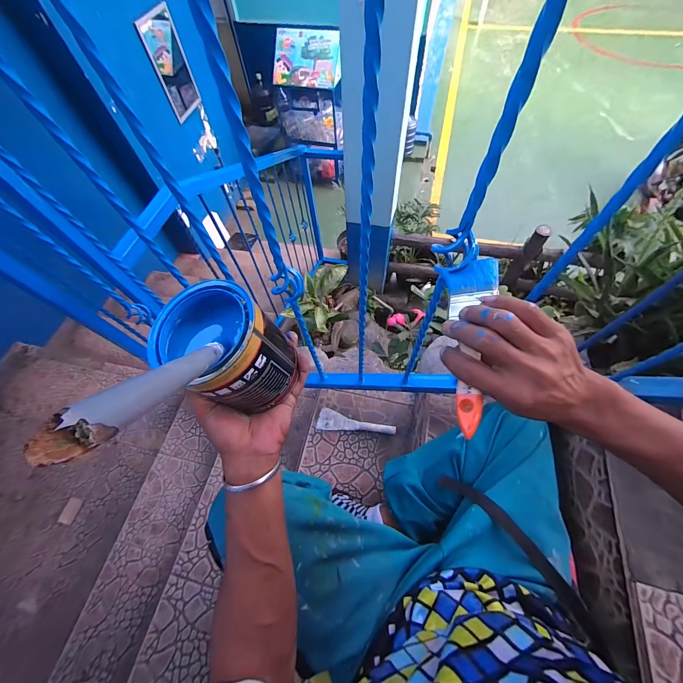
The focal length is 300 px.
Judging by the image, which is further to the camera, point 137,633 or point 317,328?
point 317,328

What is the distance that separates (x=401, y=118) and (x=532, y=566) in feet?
6.080

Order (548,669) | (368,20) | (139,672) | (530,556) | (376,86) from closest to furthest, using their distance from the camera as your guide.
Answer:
(548,669) → (530,556) → (139,672) → (368,20) → (376,86)

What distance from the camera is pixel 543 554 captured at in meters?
0.504

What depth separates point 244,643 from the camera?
0.307m

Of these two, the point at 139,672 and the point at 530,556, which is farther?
the point at 139,672

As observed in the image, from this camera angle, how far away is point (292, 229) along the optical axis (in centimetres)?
187.5

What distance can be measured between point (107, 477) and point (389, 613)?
1578 mm

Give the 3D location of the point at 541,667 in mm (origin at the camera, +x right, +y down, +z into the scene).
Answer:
(161, 262, 241)

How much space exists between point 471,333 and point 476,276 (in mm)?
89

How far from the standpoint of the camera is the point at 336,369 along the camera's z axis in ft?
3.355

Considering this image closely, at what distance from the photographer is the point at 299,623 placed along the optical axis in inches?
14.78

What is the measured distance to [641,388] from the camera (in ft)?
1.783

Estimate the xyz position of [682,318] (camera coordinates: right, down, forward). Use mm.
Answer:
(724, -49, 633)

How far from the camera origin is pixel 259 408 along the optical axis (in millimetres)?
357

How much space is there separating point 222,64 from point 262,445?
0.339m

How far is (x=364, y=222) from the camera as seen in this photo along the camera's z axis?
84.30 inches

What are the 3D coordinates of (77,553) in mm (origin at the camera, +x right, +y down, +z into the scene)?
(-1136, 911, 1292)

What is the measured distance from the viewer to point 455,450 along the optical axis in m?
0.632

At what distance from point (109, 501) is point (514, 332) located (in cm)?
183.2

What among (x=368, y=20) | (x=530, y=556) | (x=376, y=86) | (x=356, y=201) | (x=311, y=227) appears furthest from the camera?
(x=311, y=227)

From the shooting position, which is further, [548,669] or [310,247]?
[310,247]

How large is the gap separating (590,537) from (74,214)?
120.1 cm
